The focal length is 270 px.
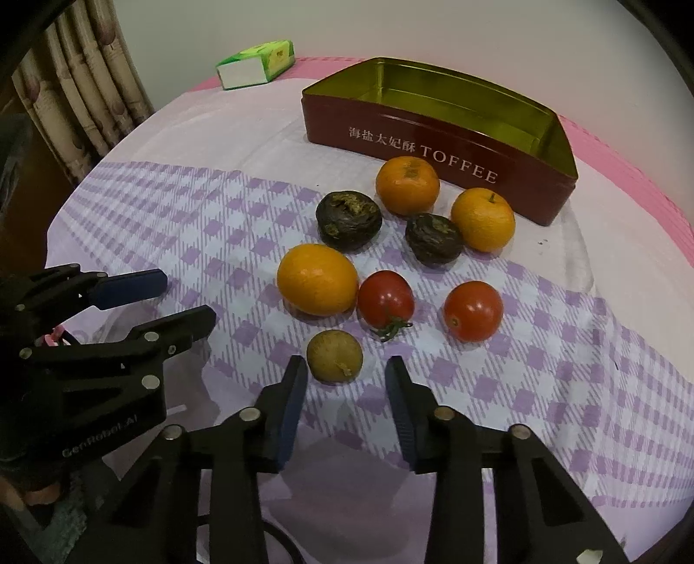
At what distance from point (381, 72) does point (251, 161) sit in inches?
8.74

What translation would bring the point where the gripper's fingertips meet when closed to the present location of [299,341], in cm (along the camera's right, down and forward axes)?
(-2.5, -1.2, 1.0)

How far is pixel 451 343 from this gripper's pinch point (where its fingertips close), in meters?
0.057

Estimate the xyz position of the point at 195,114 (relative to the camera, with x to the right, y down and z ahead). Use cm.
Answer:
(-23.8, -28.6, 30.5)

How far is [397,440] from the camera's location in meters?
0.114

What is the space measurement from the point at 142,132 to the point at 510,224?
0.579 meters

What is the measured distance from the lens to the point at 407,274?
0.152 meters

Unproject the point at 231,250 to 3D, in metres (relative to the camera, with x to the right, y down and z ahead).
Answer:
(-0.077, -0.030, 0.169)

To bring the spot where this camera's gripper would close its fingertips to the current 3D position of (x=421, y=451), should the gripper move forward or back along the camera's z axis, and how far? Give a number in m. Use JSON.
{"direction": "back", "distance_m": 0.064}

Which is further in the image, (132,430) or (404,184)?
(404,184)

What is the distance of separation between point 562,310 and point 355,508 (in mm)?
171

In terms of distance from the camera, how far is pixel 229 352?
5.44 inches

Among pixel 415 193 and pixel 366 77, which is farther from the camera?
pixel 366 77

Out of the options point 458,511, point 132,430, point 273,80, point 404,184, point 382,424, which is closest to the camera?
point 458,511

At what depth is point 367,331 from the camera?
140mm

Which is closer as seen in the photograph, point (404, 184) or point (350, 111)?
point (404, 184)

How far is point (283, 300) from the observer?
0.493 ft

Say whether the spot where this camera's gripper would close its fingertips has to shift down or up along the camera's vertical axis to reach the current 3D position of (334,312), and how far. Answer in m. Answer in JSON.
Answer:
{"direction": "up", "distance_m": 0.028}

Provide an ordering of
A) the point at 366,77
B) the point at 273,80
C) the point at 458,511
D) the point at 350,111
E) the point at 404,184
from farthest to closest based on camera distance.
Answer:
the point at 273,80
the point at 366,77
the point at 350,111
the point at 404,184
the point at 458,511

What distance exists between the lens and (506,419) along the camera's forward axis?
11.2 cm

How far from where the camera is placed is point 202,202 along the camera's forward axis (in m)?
0.195

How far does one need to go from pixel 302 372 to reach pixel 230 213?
0.140 metres

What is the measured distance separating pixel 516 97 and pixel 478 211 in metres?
0.233

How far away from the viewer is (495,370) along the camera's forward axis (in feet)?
0.408

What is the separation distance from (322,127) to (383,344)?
18.9 cm

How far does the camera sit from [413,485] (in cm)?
10.3

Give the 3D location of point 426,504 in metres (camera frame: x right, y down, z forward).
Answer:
(0.040, 0.104, 0.097)
